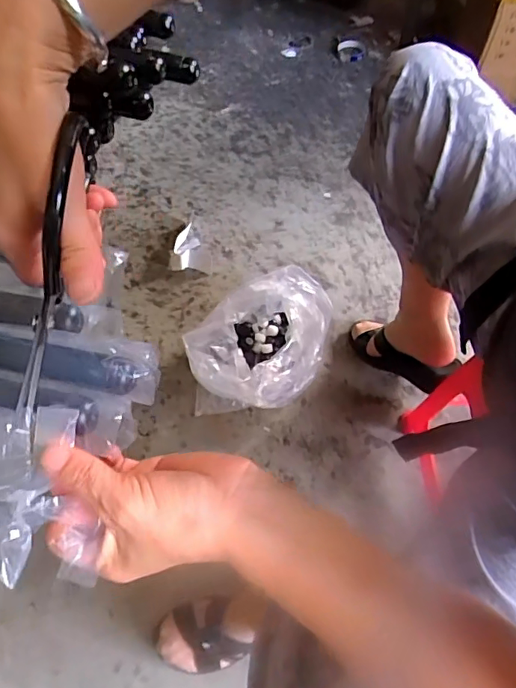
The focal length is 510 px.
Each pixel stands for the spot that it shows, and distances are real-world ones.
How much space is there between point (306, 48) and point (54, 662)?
1.53 m

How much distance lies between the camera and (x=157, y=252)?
3.518 feet

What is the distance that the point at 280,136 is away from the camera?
1.25 m

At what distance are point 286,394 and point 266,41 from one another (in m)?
1.12

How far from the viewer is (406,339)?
78.9 cm

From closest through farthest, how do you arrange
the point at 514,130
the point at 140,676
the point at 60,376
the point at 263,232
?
the point at 60,376, the point at 514,130, the point at 140,676, the point at 263,232

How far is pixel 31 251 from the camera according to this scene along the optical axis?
281mm

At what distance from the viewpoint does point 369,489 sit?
79.2cm

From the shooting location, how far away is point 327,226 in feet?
3.61

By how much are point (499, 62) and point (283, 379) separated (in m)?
0.95

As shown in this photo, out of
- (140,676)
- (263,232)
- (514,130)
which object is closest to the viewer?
(514,130)

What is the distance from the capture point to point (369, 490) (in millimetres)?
790

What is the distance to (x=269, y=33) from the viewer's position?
1.46m

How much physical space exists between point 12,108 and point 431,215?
0.47 metres

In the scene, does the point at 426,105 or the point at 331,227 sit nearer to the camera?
the point at 426,105

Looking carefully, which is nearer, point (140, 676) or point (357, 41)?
point (140, 676)

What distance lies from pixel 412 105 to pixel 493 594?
1.601 ft

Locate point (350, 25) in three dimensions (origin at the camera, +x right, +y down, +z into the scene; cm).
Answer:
(27.1, -93.3, 149.6)

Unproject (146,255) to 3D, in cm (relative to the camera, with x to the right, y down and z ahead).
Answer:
(-23.3, -18.5, 106.4)

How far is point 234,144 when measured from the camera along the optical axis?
48.55 inches

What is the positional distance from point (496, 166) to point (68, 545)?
0.53 meters

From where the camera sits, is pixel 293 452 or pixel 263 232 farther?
pixel 263 232

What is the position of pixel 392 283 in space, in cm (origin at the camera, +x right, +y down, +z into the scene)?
(27.0, -12.2, 102.0)
